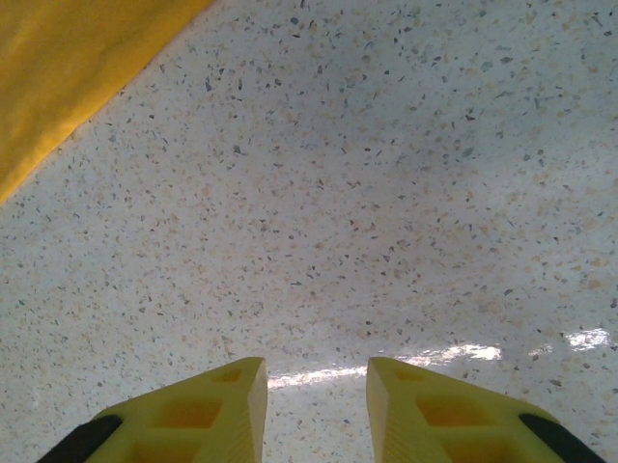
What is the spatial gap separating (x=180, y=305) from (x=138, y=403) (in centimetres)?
14.1

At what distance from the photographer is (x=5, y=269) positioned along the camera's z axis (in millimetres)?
240

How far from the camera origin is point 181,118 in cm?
17.8

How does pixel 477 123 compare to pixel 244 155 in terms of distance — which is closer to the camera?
pixel 477 123

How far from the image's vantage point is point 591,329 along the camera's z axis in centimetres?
14.6

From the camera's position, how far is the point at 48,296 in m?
0.234

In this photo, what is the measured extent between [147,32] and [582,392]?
9.62 inches

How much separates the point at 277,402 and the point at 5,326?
19.9 cm

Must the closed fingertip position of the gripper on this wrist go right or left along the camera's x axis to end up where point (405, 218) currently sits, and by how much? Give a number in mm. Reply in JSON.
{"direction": "right", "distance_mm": 38}

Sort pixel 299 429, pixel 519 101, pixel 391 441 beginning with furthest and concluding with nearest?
pixel 299 429
pixel 519 101
pixel 391 441

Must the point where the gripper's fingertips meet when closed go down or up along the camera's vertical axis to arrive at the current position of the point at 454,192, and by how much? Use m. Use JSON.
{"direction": "up", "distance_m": 0.052}

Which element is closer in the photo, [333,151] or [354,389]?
[333,151]

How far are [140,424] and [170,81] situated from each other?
158mm

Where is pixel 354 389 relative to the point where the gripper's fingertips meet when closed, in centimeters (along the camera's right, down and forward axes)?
(2.0, 4.0, 9.1)

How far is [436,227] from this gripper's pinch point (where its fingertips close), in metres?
0.088

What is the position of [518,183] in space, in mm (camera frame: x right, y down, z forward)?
(79, -20, 142)

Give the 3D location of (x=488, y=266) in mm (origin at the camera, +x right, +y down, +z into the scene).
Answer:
(72, 13, 152)

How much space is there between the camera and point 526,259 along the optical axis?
5.80 inches

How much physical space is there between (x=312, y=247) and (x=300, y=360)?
5.9 centimetres

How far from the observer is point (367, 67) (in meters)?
0.149

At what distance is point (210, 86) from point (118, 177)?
0.236 feet

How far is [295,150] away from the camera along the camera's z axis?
165 millimetres

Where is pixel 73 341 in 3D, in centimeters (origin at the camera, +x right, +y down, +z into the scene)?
(-15.0, 6.8, 23.7)

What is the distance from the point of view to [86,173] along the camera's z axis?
0.203 metres

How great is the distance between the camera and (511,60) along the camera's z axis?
0.134 m

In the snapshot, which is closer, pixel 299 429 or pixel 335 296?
pixel 335 296

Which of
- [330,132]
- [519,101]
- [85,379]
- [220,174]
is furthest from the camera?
[85,379]
